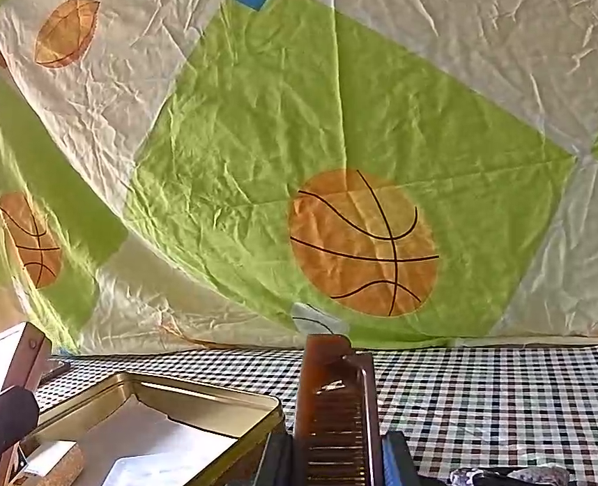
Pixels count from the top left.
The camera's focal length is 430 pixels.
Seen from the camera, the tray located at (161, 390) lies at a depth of 35.6cm.
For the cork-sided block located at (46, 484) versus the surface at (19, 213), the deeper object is the surface at (19, 213).
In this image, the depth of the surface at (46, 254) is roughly 58.4cm.
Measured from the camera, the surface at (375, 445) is 10.2cm away.
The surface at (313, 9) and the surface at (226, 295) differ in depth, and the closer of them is the surface at (313, 9).
